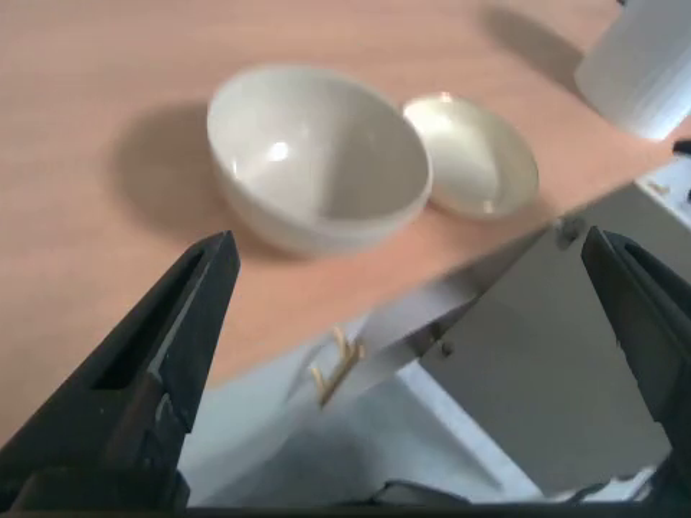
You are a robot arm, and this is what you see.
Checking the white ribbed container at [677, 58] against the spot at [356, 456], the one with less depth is the white ribbed container at [677, 58].
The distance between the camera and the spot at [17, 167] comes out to 28.0 cm.
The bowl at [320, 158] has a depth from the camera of 35.3 cm.
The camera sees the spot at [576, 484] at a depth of 84.5 cm.
